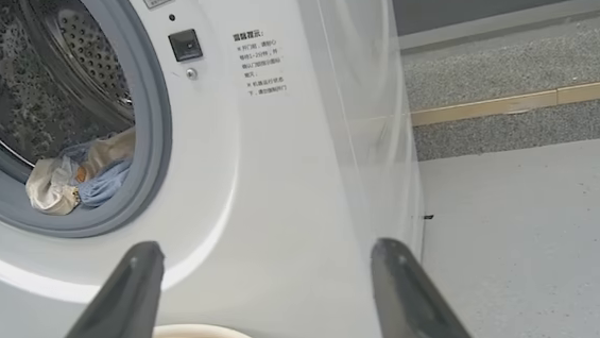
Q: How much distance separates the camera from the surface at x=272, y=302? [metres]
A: 0.510 metres
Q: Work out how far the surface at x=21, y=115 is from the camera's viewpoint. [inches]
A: 27.3 inches
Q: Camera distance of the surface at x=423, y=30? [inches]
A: 51.9 inches
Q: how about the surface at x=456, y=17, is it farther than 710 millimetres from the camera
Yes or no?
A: Yes
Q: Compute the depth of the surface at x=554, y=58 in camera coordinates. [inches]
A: 43.9 inches
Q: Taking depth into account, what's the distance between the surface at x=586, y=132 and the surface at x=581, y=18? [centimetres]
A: 34.3 centimetres
